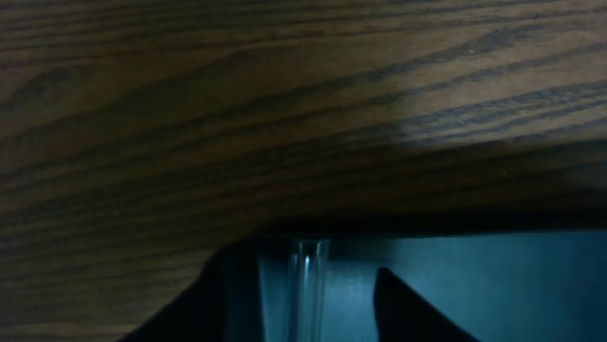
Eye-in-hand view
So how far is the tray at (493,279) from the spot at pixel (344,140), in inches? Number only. 3.5
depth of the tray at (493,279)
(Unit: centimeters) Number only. 13.3
